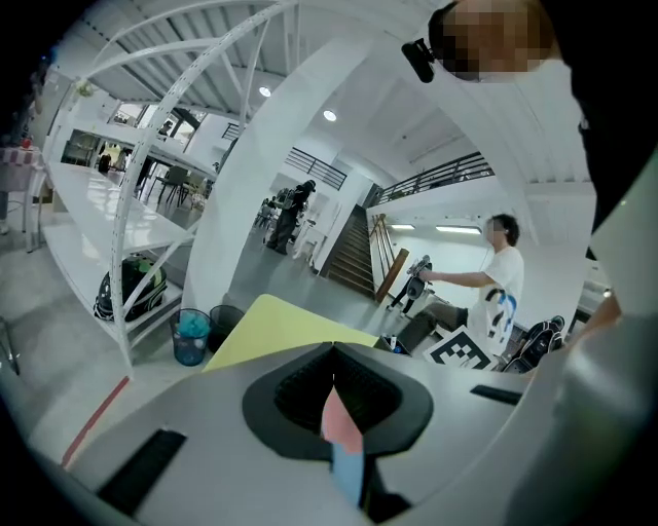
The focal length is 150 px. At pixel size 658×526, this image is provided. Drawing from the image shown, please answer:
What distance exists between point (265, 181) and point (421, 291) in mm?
2891

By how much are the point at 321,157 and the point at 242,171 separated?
566.3 cm

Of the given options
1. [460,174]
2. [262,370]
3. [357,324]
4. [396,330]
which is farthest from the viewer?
[460,174]

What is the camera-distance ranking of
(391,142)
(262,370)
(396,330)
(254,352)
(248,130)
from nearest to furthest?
(262,370) → (254,352) → (248,130) → (396,330) → (391,142)

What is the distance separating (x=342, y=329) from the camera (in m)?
0.616

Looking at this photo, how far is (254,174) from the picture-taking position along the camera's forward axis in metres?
0.730

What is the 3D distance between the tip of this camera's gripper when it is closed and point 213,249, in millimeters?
926

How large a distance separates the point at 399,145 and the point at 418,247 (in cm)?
387.6

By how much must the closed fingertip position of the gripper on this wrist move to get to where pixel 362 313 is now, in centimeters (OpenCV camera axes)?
(44.8, 65.5, 207.6)

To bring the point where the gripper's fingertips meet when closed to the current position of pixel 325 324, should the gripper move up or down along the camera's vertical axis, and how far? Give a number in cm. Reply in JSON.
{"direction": "down", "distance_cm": 18.0}

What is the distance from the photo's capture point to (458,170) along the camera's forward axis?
2.503m

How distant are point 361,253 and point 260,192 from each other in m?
3.431

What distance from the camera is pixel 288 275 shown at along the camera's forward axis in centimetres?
217.3

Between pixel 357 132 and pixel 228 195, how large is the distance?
230.88 inches

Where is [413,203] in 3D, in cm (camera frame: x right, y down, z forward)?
(199.1, -148.3, 335.4)

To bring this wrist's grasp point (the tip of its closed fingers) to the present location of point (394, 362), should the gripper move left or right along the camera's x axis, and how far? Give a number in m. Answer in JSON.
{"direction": "right", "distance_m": 0.026}

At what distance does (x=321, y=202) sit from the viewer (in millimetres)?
5409

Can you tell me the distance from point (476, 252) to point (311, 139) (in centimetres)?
624.8

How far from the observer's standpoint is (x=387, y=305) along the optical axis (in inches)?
124.90

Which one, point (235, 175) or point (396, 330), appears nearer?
point (235, 175)

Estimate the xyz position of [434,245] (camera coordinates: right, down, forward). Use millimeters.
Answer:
(2676, -528, 3593)

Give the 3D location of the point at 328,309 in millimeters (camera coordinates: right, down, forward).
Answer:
(-31, 539, 1842)

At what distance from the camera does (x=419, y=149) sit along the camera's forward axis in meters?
4.176

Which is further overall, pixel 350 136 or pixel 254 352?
pixel 350 136

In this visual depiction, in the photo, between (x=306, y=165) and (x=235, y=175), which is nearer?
(x=235, y=175)

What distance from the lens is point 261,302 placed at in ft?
1.678

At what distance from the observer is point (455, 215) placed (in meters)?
2.773
